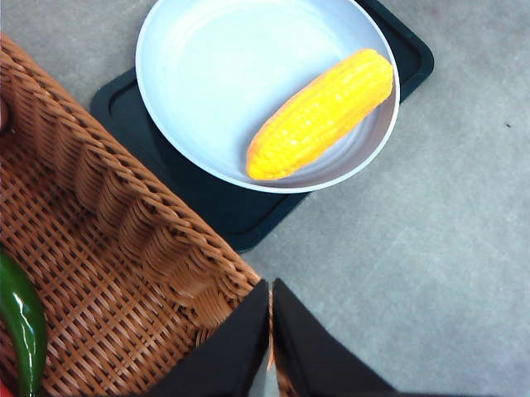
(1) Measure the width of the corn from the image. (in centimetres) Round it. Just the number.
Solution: 4
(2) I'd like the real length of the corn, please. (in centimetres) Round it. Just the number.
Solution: 13
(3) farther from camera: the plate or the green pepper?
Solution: plate
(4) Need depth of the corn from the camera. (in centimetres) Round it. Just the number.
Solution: 26
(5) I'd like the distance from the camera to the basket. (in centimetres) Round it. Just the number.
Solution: 24
